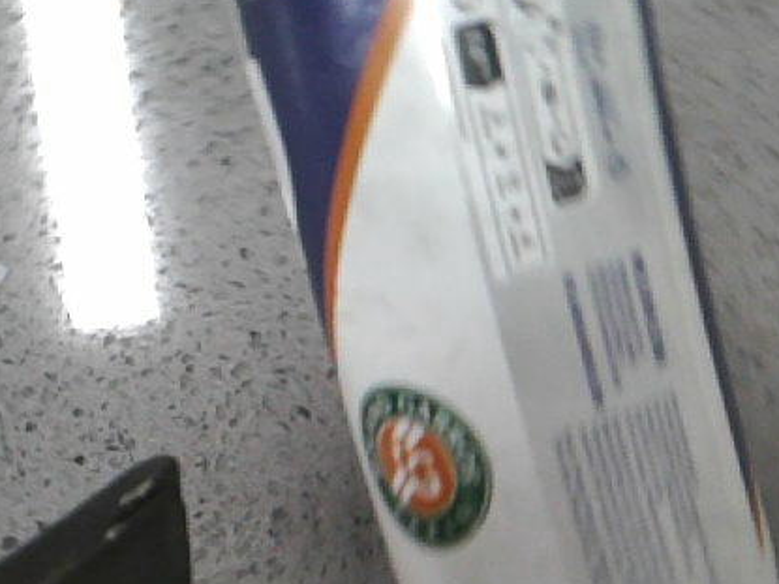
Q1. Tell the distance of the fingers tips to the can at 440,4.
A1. Around 7.3 cm.

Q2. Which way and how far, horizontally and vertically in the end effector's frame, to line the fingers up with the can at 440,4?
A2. 1.1 cm to the left / 6.0 cm up.

